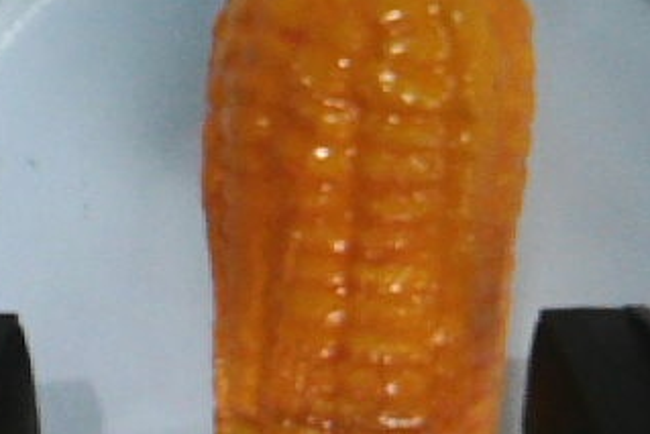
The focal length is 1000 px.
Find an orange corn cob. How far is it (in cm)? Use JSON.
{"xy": [373, 70], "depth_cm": 11.9}
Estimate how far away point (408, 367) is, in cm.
12.5
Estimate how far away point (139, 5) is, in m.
0.169
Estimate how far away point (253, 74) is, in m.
0.125
